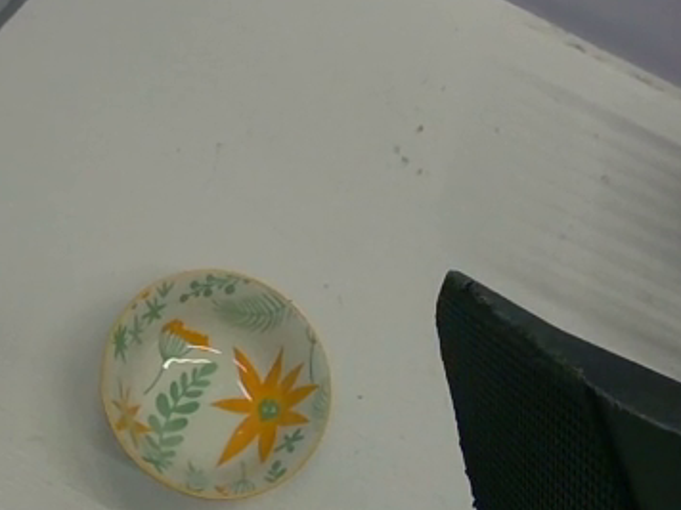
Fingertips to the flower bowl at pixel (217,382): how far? 29.1 cm
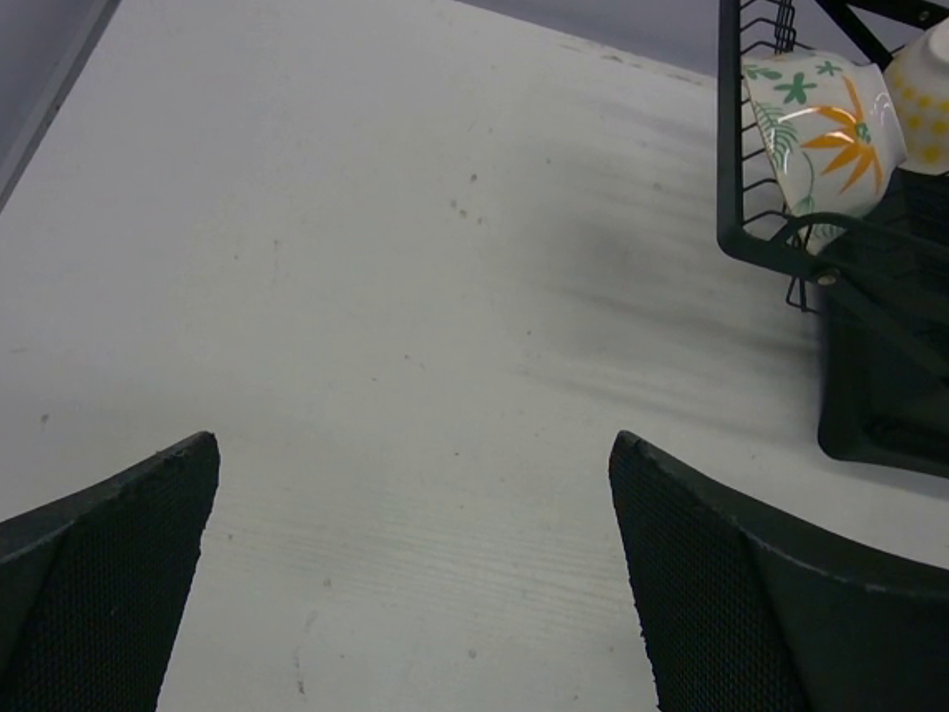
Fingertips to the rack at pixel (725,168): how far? 28.0 cm
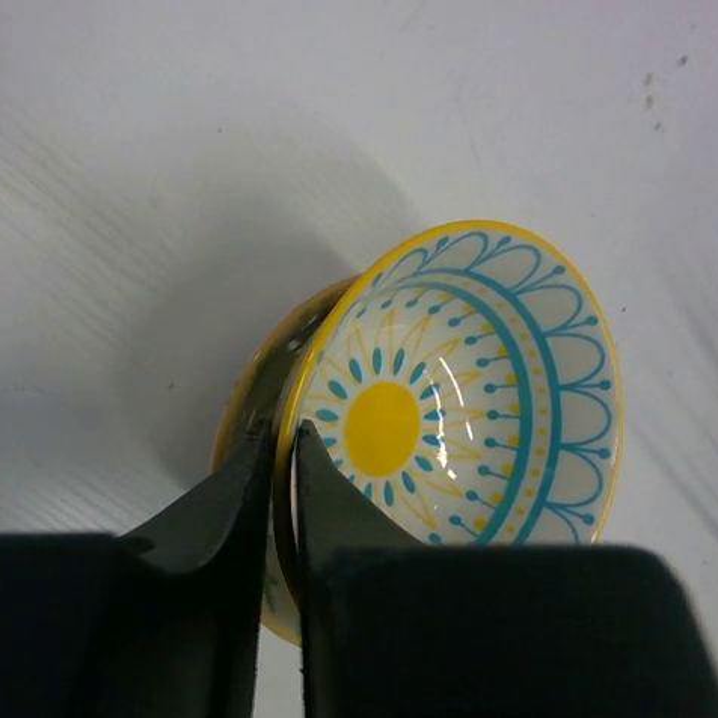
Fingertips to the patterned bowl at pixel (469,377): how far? 8.2 cm
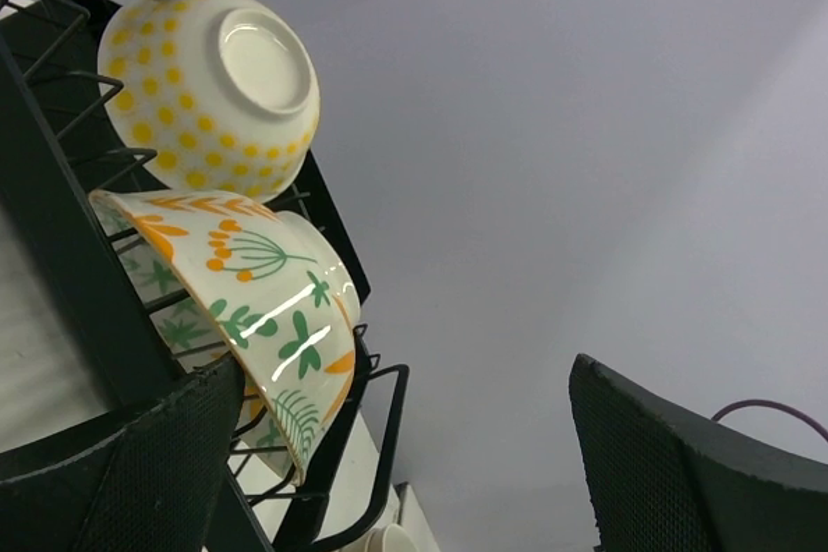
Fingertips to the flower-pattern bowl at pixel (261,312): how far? 4.5 cm
